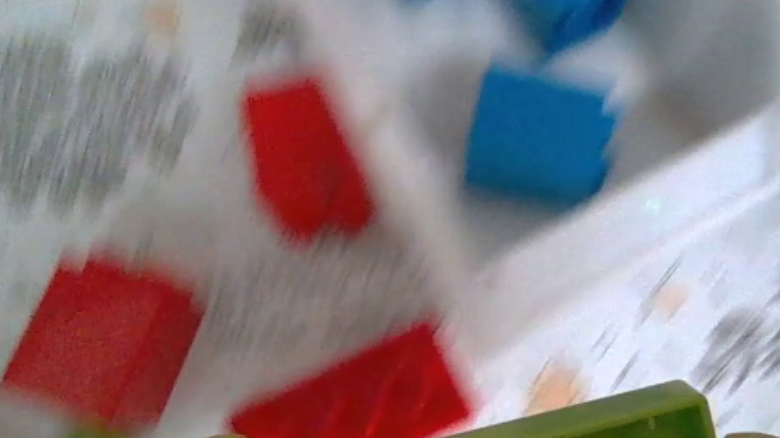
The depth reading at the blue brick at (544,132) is eight inches.
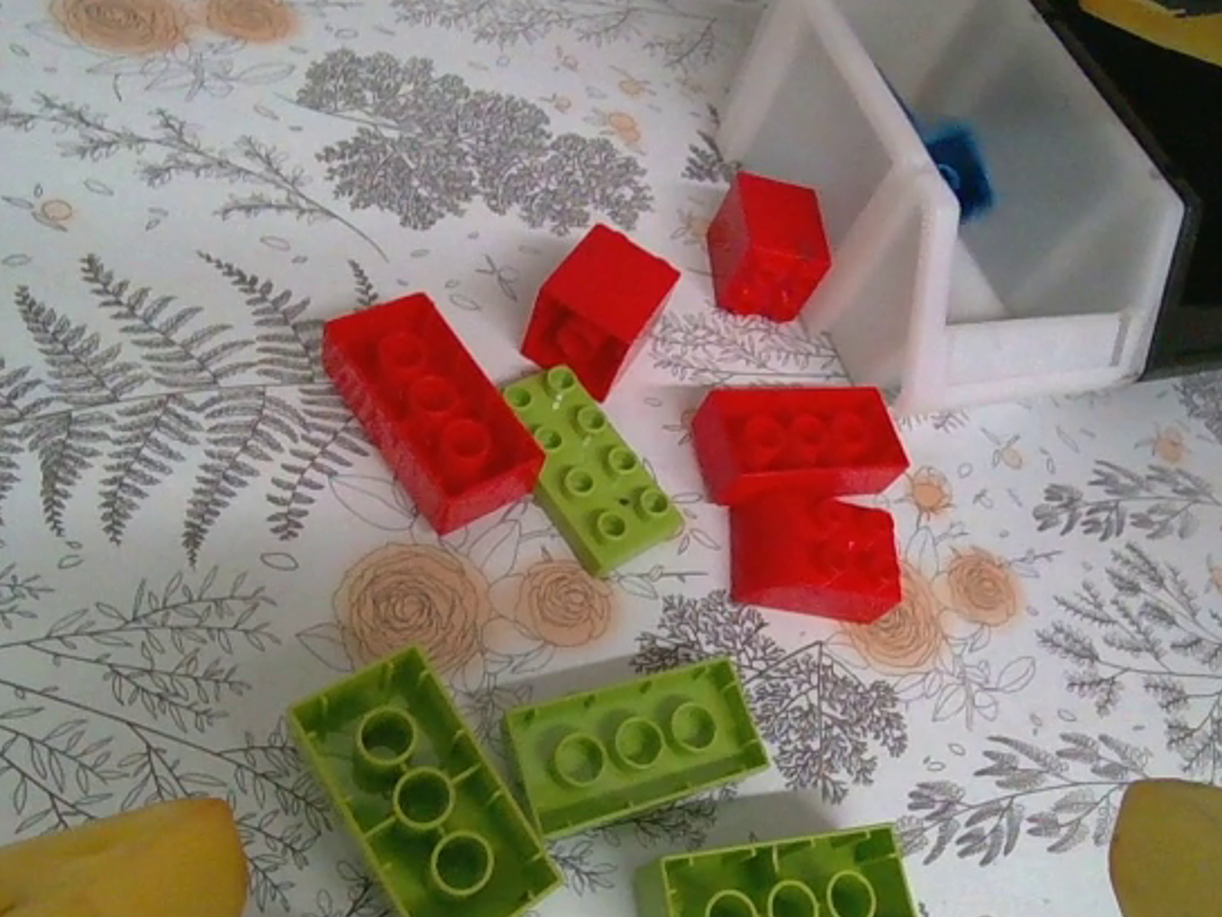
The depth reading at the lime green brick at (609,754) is nine inches.
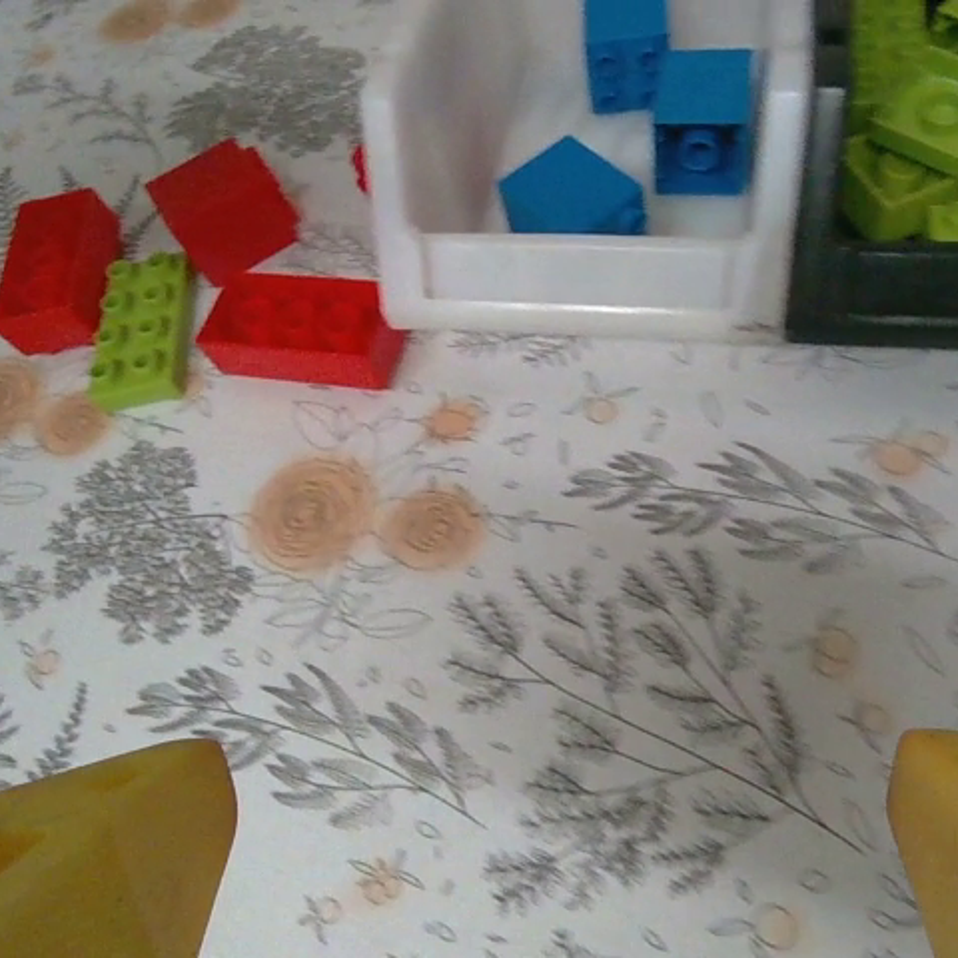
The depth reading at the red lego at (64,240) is twelve inches.
